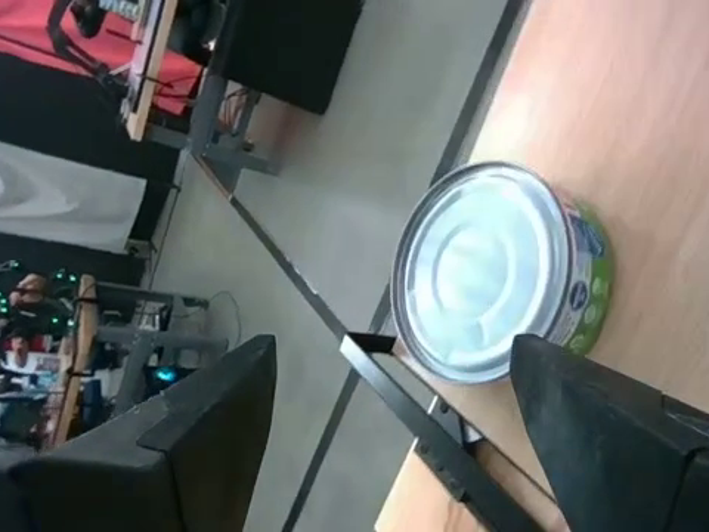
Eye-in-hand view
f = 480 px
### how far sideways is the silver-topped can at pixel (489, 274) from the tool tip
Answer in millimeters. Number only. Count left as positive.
-39

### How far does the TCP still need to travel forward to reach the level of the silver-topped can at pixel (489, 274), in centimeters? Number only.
6.5

